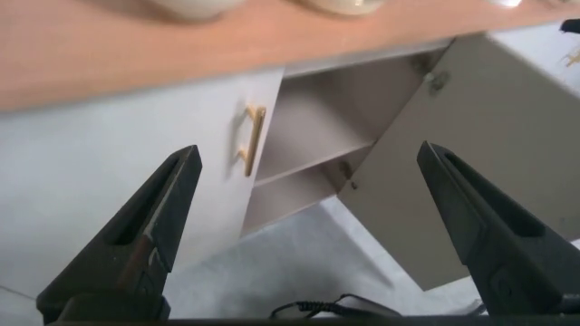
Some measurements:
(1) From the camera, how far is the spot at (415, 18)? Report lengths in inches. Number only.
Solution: 15.6
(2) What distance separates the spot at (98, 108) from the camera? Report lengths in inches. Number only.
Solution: 9.6
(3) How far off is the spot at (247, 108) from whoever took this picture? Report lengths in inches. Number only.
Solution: 14.2
